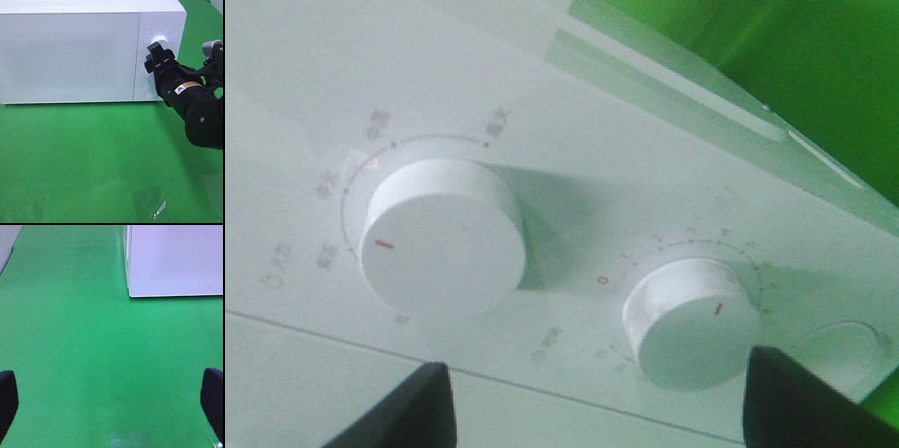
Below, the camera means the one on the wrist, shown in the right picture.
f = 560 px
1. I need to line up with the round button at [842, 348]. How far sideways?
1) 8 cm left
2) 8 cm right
2
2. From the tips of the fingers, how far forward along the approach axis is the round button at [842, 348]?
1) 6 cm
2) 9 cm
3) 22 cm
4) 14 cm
1
